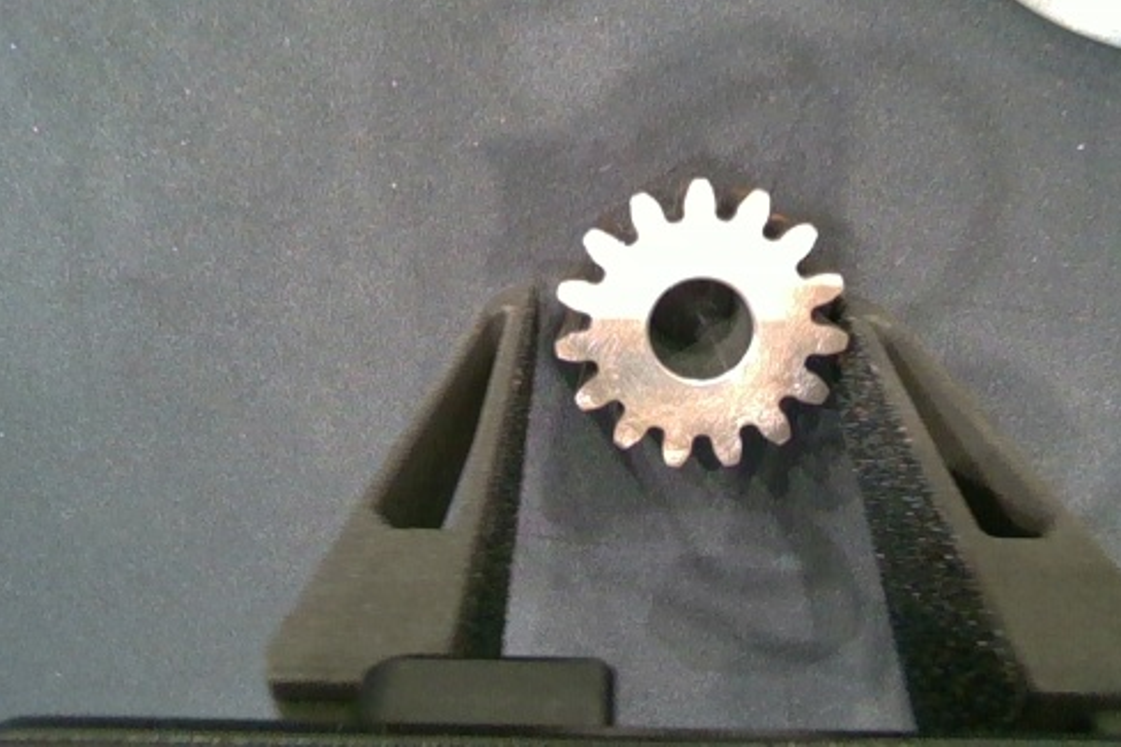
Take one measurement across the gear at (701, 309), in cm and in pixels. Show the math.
True span: about 3.9 cm
Edges: (701, 180), (701, 435)
Span in the image = 435 - 180 = 255 px
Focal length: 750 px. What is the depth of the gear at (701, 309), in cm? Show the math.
Distance = focal length * true span / span in the image = 750 * 3.9 / 255 = 11.5 cm
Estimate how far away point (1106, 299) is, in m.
0.130
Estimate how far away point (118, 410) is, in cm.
13.5
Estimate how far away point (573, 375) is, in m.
0.133
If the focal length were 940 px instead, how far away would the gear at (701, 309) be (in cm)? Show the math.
Distance = focal length * true span / span in the image = 940 * 3.9 / 255 = 14.4 cm
